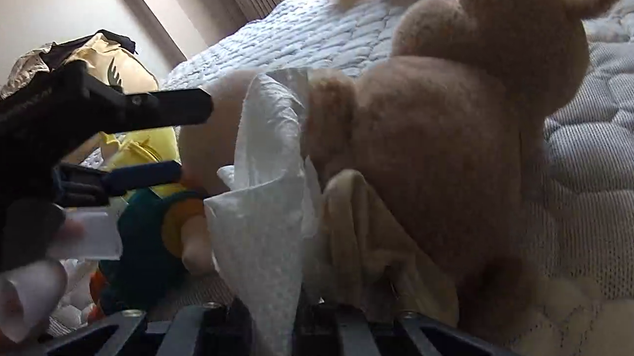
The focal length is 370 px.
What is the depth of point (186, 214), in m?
0.290
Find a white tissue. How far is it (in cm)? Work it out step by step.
Pixel: (266, 210)
Endpoints: (210, 236), (319, 225)
Span in the image = √((319 - 210)² + (236 - 225)²) = 110 px
Real span ≈ 3.3 cm
Depth = focal length · real span / span in the image = 370 · 3.3 / 110 = 11.1 cm
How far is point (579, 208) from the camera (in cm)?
15.2
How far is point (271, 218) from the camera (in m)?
0.103
